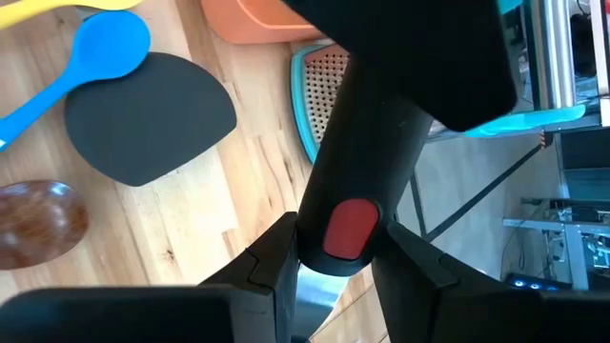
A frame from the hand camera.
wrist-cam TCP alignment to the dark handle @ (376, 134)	Right by 7 millimeters, then up by 38 millimeters.
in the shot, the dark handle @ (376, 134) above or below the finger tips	Above.
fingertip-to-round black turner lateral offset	Left by 141 millimeters.
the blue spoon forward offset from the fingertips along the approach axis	166 millimeters.
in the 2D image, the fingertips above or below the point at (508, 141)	Below.
